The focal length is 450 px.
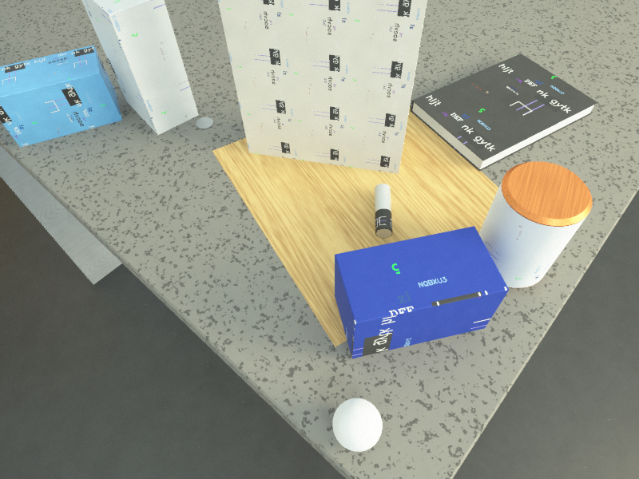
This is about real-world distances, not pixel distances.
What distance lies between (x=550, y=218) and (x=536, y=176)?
0.05m

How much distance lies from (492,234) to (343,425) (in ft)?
0.71

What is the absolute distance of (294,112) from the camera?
51.0cm

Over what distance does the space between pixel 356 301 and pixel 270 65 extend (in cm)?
26.4

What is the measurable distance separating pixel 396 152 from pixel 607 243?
1313 mm

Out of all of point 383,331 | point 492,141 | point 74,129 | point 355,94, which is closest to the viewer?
point 383,331

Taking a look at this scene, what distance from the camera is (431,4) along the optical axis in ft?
2.58

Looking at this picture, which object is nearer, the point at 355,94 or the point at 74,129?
the point at 355,94

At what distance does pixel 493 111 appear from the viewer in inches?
23.09

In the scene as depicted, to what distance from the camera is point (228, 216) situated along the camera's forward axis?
519mm

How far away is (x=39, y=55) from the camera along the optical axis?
72.6cm

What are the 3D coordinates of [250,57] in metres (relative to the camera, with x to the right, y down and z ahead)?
(-0.071, -0.187, 0.465)

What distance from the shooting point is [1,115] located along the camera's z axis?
1.827ft

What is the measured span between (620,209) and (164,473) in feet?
3.75

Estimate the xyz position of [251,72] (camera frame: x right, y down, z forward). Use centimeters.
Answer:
(-7.2, -17.8, 47.9)

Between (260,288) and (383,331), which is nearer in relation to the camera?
(383,331)

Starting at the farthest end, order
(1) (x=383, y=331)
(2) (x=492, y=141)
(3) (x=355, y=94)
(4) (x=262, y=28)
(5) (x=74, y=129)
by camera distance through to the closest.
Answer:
1. (5) (x=74, y=129)
2. (2) (x=492, y=141)
3. (3) (x=355, y=94)
4. (4) (x=262, y=28)
5. (1) (x=383, y=331)

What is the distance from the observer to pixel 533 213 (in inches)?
14.56

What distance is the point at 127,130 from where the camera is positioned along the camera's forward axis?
61.2cm

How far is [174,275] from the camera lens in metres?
0.47

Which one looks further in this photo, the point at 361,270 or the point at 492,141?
the point at 492,141

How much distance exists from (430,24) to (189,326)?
2.033 ft

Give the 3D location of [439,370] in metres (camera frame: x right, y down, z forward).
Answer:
(0.109, 0.119, 0.407)
